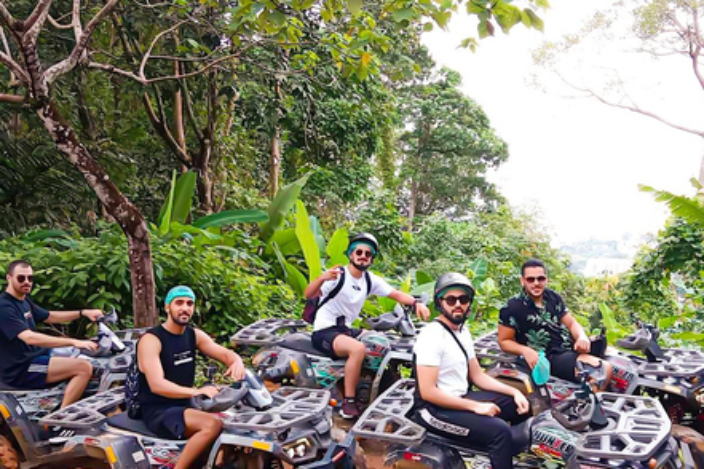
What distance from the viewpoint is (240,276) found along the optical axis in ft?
29.6

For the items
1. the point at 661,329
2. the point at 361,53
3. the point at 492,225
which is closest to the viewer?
the point at 361,53

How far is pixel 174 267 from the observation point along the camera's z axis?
28.6ft

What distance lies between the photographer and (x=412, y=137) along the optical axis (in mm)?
20038

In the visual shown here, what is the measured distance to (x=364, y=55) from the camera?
7046 millimetres

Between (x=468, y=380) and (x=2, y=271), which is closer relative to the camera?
(x=468, y=380)

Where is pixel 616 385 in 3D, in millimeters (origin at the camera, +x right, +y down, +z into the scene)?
(1901, 1081, 5246)

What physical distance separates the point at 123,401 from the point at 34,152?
22.3ft

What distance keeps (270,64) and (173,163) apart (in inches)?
108

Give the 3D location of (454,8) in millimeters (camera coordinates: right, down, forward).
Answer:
(713, -1577, 5055)

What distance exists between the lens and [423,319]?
719 cm

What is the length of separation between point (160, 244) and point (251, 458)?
472 centimetres

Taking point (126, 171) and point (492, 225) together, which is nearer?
point (126, 171)

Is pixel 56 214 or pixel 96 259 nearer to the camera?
pixel 96 259

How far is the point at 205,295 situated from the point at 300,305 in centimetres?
152

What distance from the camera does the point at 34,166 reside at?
11.1m

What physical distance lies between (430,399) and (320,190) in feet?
37.1

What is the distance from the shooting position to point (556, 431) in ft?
13.4

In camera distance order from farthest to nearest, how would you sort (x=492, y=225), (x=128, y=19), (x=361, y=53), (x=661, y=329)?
(x=492, y=225) → (x=128, y=19) → (x=661, y=329) → (x=361, y=53)

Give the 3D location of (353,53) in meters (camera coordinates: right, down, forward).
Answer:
(0.02, -1.87, 7.59)

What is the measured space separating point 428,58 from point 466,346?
585 inches

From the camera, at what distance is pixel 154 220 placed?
39.6 ft

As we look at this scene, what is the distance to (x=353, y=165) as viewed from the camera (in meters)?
15.6
